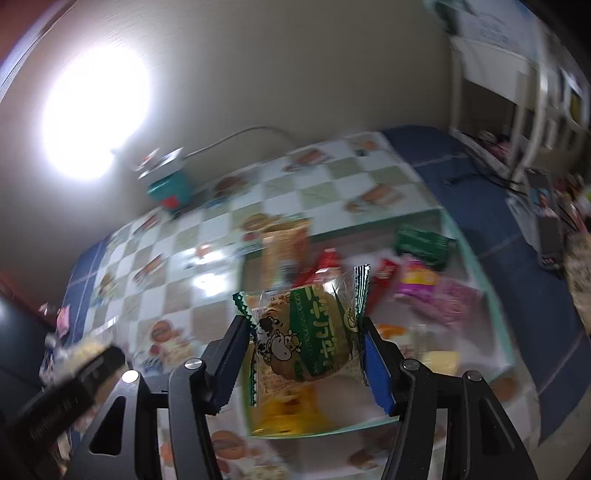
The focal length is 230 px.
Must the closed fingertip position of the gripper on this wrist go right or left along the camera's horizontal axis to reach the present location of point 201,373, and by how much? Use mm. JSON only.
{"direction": "left", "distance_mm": 37}

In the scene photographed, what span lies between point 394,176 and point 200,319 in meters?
0.393

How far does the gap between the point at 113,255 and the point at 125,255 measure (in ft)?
0.243

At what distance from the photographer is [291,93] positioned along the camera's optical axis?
1.244 feet

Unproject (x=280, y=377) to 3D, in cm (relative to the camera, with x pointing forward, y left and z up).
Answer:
(10.0, 0.9, -5.7)

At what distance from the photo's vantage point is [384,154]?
402 millimetres

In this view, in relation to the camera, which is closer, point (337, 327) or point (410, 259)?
point (337, 327)

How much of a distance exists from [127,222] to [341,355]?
0.693 meters

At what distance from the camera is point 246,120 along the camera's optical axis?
0.409 meters

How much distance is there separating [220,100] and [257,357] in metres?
0.473

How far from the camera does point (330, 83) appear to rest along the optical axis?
0.370m

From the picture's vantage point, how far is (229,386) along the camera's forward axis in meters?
0.077

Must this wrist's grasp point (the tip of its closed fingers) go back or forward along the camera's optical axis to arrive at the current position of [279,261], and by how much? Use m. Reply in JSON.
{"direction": "forward", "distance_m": 0.125}

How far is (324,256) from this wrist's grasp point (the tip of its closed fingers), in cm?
13.5

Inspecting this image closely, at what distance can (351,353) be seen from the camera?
103 mm

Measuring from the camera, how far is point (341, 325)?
107 millimetres

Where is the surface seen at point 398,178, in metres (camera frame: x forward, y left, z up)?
(0.354, -0.174, 0.144)

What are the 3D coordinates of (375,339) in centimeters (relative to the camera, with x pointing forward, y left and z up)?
(9.1, -3.3, -3.5)

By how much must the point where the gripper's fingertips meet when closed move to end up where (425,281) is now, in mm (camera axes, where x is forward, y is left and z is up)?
(82, -130, 14)

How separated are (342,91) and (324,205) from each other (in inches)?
11.22

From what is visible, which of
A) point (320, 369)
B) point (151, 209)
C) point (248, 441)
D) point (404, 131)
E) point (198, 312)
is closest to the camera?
point (320, 369)

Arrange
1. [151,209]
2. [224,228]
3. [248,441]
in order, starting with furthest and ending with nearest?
[151,209], [224,228], [248,441]

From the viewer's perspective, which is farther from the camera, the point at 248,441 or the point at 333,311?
the point at 248,441

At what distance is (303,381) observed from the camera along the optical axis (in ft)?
0.326

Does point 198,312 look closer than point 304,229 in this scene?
No

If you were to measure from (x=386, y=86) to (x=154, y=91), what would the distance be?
1.661 feet

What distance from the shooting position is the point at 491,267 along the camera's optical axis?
22.9 cm
